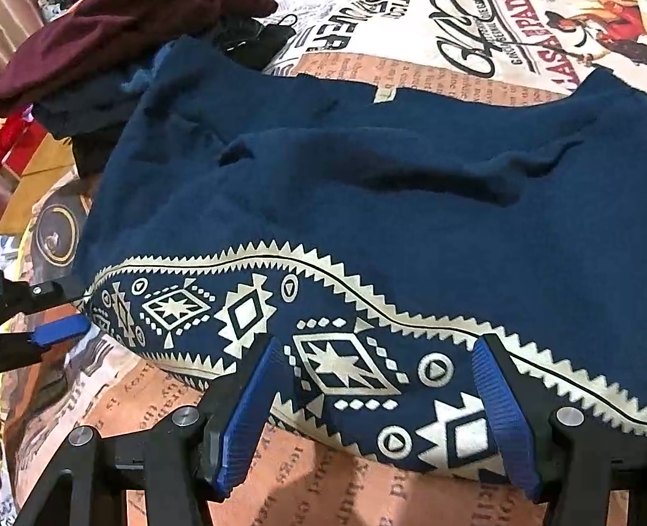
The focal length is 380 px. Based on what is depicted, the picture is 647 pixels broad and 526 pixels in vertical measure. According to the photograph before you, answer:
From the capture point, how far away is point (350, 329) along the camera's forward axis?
0.142 m

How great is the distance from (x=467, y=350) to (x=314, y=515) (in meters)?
0.085

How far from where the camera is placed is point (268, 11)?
1.168 ft

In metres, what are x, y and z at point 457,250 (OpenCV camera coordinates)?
(0.056, -0.005, 0.151)

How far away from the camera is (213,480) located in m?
0.067

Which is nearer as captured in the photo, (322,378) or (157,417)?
(322,378)

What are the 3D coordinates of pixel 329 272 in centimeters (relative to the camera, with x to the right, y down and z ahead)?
(0.3, 0.4, 15.9)

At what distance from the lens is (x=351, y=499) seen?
0.119 meters

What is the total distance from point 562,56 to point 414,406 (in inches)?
16.20

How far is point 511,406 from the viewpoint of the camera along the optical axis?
0.077 meters

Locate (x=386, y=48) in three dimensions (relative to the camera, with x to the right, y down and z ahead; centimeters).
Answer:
(5.4, -20.1, 31.1)

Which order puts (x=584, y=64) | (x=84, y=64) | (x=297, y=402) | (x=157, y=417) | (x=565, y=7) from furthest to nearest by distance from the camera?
(x=565, y=7) → (x=584, y=64) → (x=84, y=64) → (x=157, y=417) → (x=297, y=402)

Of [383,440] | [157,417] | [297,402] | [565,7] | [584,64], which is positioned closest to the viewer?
[383,440]

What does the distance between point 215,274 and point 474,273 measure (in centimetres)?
12.3

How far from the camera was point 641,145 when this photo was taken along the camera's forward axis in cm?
13.0

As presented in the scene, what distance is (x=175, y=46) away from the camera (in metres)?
0.268

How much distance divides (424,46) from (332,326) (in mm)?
293

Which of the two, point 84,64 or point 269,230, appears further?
point 84,64

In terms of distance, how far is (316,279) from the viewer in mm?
159

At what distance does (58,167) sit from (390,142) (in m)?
0.784

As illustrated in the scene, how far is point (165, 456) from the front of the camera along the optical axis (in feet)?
0.220

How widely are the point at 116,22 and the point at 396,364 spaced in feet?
1.082

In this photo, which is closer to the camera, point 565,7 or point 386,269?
point 386,269
